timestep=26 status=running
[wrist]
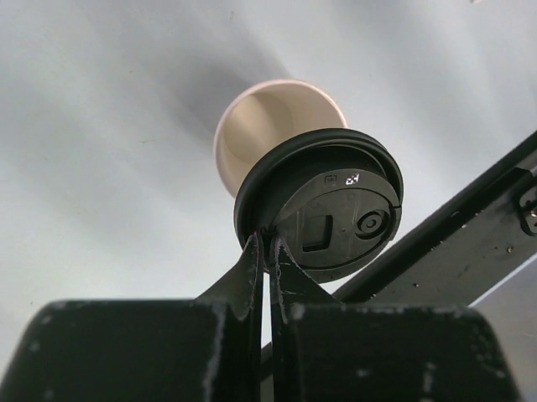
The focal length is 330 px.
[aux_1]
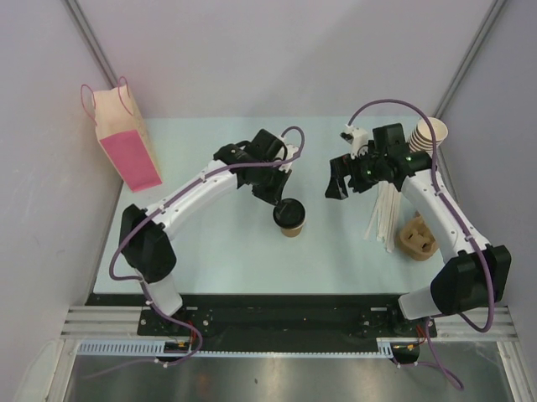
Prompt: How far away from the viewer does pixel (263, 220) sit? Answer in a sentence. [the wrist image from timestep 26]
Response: Pixel (263, 220) is at a depth of 15.1 centimetres.

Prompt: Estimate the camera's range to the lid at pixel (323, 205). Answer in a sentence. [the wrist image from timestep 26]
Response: In camera coordinates, the lid at pixel (323, 205) has a depth of 15.2 centimetres.

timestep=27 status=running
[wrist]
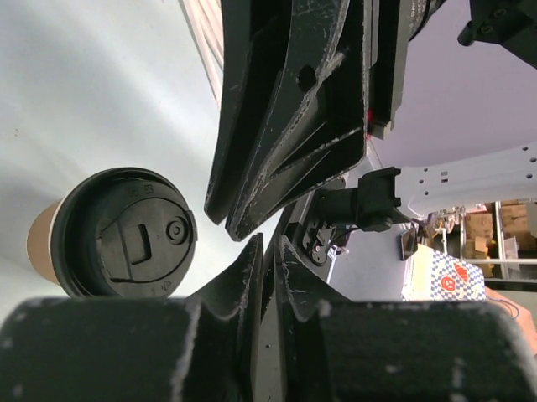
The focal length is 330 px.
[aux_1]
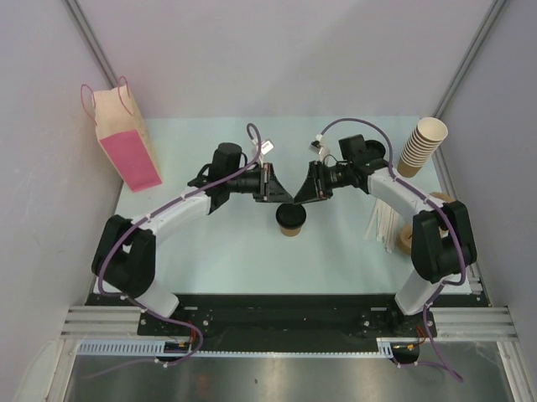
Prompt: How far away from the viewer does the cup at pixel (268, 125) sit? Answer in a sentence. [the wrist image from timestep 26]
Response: The estimated depth of the cup at pixel (268, 125) from the camera is 29.0 centimetres.

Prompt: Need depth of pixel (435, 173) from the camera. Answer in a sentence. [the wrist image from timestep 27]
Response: The camera is separated from pixel (435, 173) by 43.2 centimetres.

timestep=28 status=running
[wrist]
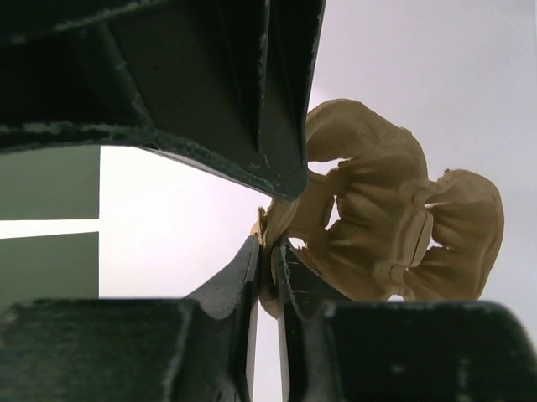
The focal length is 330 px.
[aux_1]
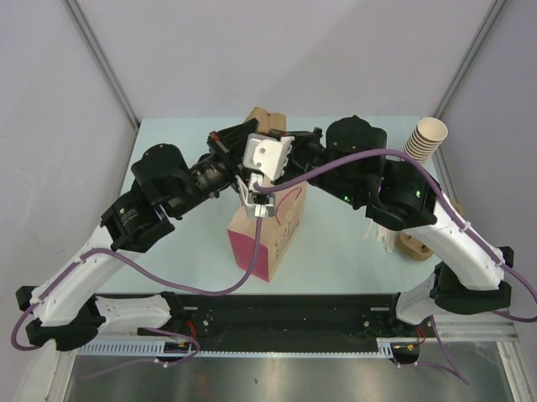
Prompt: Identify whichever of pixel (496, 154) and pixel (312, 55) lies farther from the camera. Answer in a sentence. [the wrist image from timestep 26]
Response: Between pixel (496, 154) and pixel (312, 55), the greater distance from the camera belongs to pixel (496, 154).

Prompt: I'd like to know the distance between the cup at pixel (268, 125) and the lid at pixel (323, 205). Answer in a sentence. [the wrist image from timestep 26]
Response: The actual distance between the cup at pixel (268, 125) and the lid at pixel (323, 205) is close to 15.7 centimetres.

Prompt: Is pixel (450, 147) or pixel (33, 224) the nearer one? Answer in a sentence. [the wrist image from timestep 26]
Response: Checking pixel (450, 147) against pixel (33, 224), the one with less depth is pixel (33, 224).

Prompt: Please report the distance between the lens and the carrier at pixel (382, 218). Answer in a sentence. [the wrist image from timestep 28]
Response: The carrier at pixel (382, 218) lies at roughly 18.4 centimetres from the camera.

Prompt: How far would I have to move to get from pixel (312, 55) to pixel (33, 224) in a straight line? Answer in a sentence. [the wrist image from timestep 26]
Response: The straight-line distance between pixel (312, 55) and pixel (33, 224) is 27.6 centimetres.

